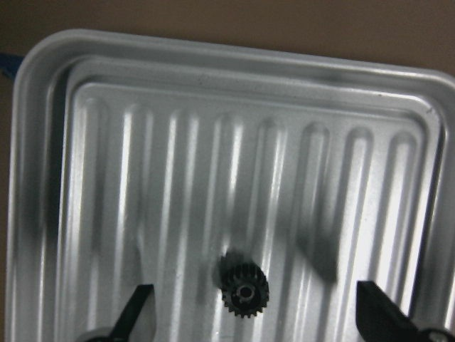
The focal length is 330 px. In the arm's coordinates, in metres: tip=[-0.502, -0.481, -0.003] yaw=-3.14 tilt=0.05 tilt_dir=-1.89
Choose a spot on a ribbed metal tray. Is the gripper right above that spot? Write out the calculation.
Ribbed metal tray: pixel (166, 154)
Spot straight below the gripper: (254, 292)
Offset right in the image ≈ -0.040 m
Offset up in the image ≈ 0.067 m
Image right, in the arm's axes = (cos(yaw), sin(yaw)) = (cos(-3.14), sin(-3.14)) = (-1.000, -0.002)
Image up, in the arm's axes = (-sin(yaw), cos(yaw)) = (0.002, -1.000)
Move = offset right * image right + offset up * image up = -0.040 * (-1.000, -0.002) + 0.067 * (0.002, -1.000) = (0.040, -0.067) m
New position = tip + move = (-0.502, -0.481) + (0.040, -0.067) = (-0.462, -0.548) m
Distance to move = sqrt(0.040^2 + (-0.067)^2) = 0.078 m
Lined up (within 0.02 m)? 0.078 >= 0.02, so no
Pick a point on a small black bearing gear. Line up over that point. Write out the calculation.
Small black bearing gear: pixel (244, 283)
Spot straight below the gripper: (254, 292)
Offset right in the image ≈ -0.005 m
Offset up in the image ≈ 0.009 m
Image right, in the arm's axes = (cos(yaw), sin(yaw)) = (cos(-3.14), sin(-3.14)) = (-1.000, -0.002)
Image up, in the arm's axes = (-sin(yaw), cos(yaw)) = (0.002, -1.000)
Move = offset right * image right + offset up * image up = -0.005 * (-1.000, -0.002) + 0.009 * (0.002, -1.000) = (0.005, -0.009) m
New position = tip + move = (-0.502, -0.481) + (0.005, -0.009) = (-0.497, -0.490) m
Distance to move = sqrt(0.005^2 + (-0.009)^2) = 0.010 m
Lined up before moving (within 0.02 m)? 0.010 < 0.02, so yes
